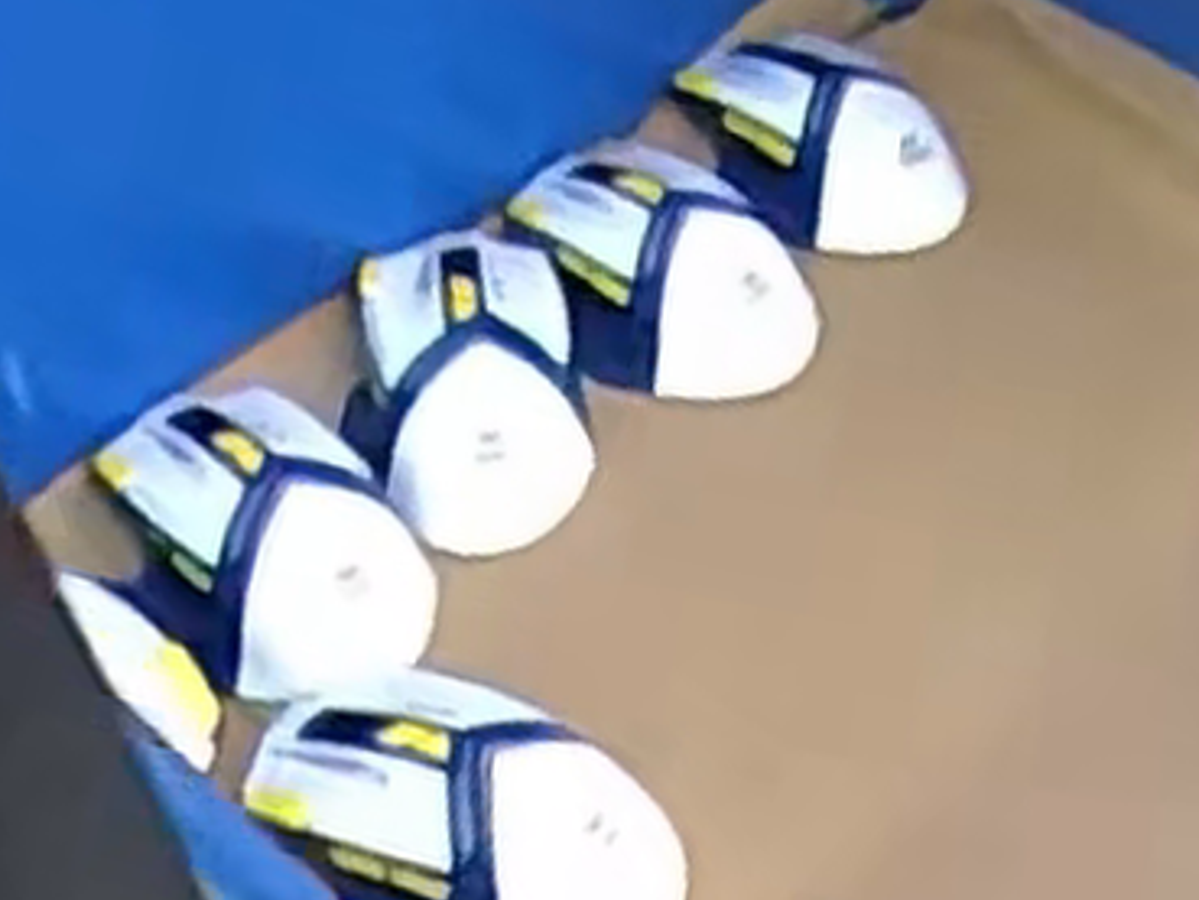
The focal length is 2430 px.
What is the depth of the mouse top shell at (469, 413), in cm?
75.9
